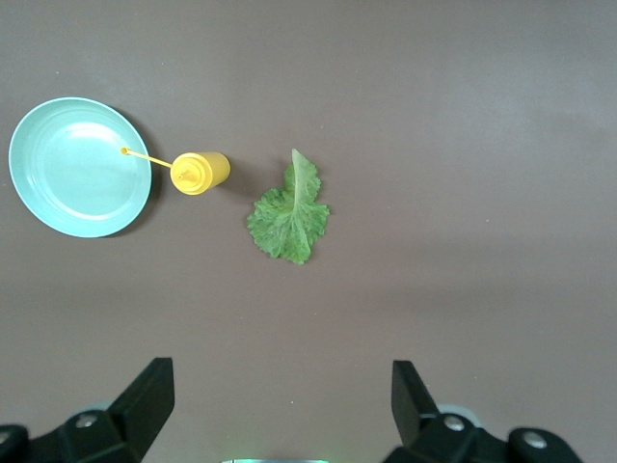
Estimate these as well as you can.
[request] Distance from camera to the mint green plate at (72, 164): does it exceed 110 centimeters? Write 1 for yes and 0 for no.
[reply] 0
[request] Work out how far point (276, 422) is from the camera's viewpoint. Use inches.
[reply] 25.9 inches
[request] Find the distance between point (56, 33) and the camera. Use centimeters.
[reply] 51.6 centimeters
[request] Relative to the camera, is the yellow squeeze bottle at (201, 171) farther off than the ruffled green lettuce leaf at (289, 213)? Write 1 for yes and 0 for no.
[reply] 0
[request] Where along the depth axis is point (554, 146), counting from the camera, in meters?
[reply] 0.575 meters
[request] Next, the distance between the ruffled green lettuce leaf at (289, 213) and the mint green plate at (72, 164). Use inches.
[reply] 13.0 inches
